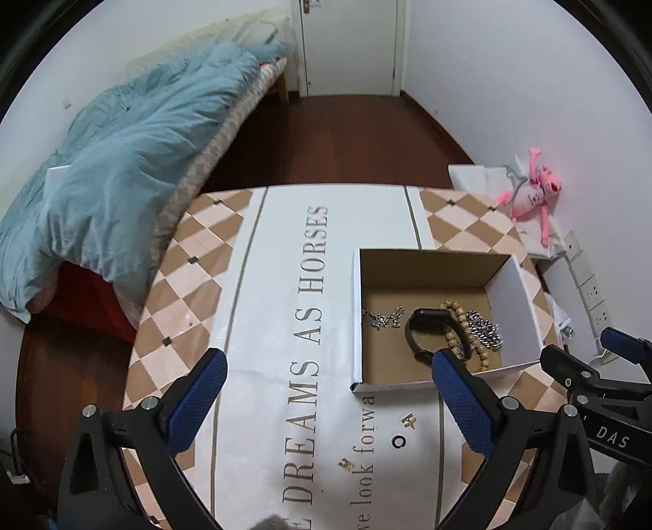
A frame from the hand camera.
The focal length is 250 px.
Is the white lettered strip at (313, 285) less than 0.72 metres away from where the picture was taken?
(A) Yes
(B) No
A
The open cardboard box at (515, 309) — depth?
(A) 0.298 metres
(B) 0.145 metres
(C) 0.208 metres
C
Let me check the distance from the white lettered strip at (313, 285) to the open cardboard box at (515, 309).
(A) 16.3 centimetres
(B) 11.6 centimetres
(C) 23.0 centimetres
C
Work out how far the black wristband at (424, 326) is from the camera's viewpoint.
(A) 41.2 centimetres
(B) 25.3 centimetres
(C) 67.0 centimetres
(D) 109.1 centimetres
B
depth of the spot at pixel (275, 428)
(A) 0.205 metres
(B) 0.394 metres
A
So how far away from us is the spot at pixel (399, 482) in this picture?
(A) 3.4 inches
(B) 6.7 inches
B
